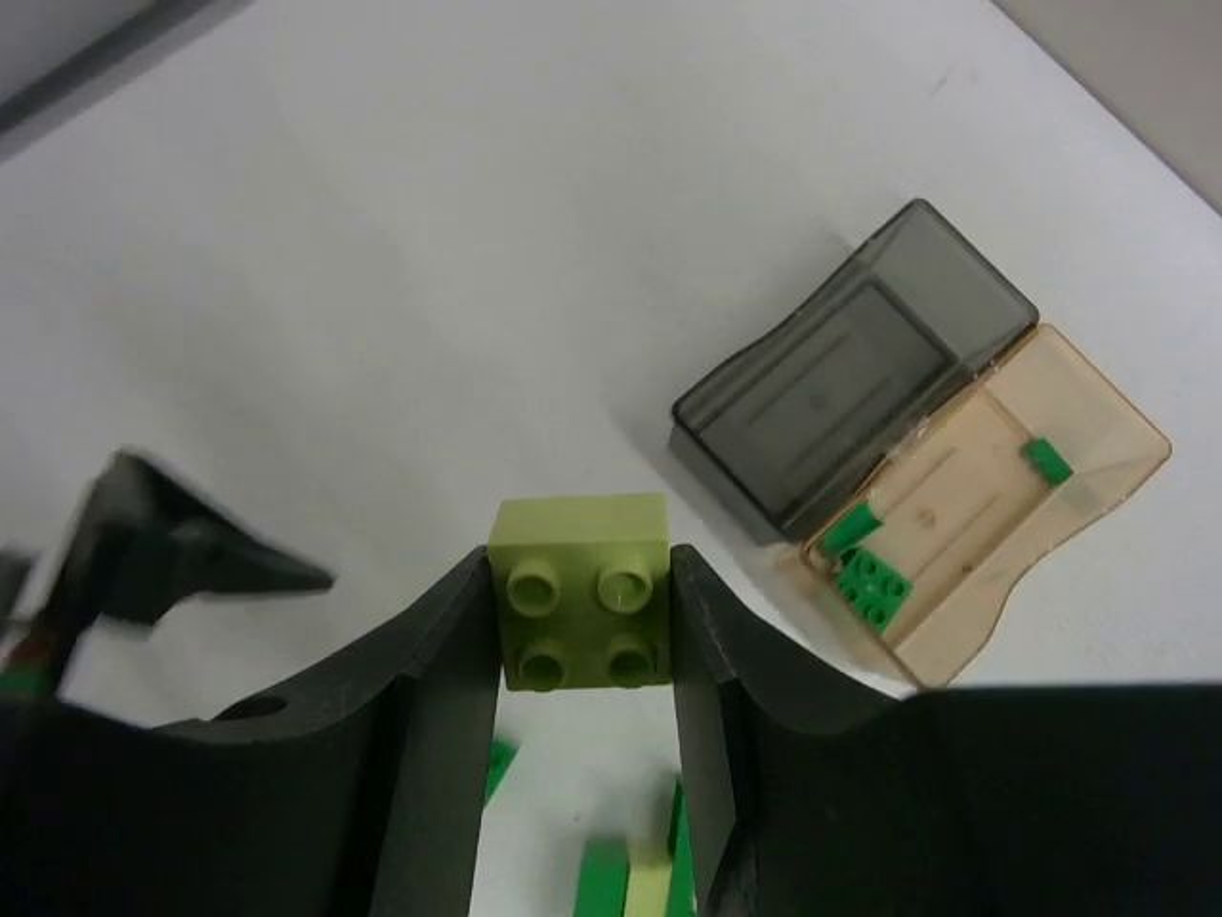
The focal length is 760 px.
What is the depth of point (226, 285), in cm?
39.3
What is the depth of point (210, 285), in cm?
39.3
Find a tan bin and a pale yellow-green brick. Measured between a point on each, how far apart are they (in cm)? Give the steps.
Tan bin: at (1108, 430), depth ≈ 34.5 cm
Pale yellow-green brick: at (583, 616), depth ≈ 13.3 cm
Offset in the image plane ≈ 23.7 cm
Depth offset = 34.5 − 13.3 = 21.2 cm
Distance = √(offset in the image plane² + depth offset²) = √(23.7² + 21.2²) = 31.8 cm
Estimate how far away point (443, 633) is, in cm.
9.8
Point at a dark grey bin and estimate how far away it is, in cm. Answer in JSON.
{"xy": [850, 392], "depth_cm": 39.2}
